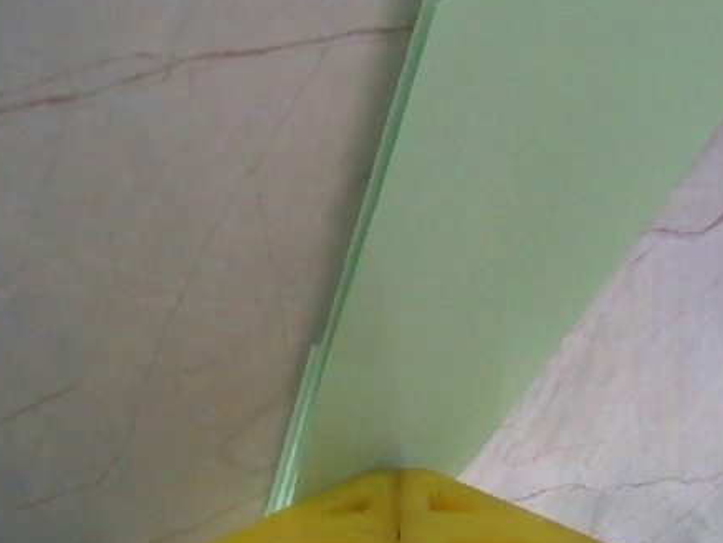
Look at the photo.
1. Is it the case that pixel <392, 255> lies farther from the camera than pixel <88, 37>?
yes
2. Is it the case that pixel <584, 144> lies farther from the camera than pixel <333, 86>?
yes
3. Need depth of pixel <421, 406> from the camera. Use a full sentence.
The depth of pixel <421, 406> is 0.090m.
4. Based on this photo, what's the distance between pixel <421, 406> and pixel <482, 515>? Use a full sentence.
The direct distance between pixel <421, 406> and pixel <482, 515> works out to 0.018m.
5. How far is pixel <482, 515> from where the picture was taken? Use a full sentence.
From where the picture was taken, pixel <482, 515> is about 0.076m away.
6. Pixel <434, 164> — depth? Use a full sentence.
Looking through the camera, pixel <434, 164> is about 0.076m away.
